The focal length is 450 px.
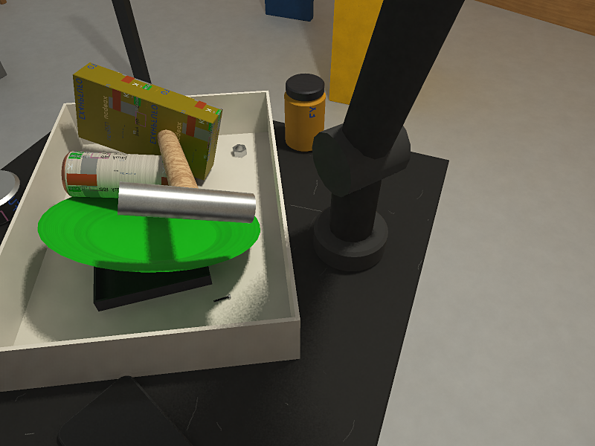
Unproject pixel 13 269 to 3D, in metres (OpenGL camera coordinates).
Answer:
(-0.305, -0.050, -0.477)

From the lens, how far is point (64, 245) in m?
0.429

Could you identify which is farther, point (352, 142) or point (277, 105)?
point (277, 105)

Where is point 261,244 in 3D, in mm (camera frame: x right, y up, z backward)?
(-45, -28, -560)

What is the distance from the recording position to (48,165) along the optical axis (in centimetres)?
58.0

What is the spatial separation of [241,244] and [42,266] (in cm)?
25.5

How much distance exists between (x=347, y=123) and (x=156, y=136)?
29.6 centimetres

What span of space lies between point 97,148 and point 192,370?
0.417 meters

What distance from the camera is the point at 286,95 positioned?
0.642 meters

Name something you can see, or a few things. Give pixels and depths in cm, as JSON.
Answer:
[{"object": "hammer", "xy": [183, 195], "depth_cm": 36.3}, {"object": "jar", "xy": [303, 110], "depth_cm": 63.3}, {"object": "nut", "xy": [239, 151], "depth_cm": 67.4}, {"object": "box", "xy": [143, 115], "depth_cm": 57.4}]

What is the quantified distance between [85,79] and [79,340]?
33.4 centimetres

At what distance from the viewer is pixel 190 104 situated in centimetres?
57.6

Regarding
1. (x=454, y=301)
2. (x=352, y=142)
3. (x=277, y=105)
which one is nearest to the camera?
(x=352, y=142)

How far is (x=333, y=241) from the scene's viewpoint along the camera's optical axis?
0.521 m

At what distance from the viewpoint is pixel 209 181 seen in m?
0.643

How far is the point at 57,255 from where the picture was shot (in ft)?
1.801

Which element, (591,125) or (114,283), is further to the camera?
(591,125)

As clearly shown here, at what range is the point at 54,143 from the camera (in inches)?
23.72
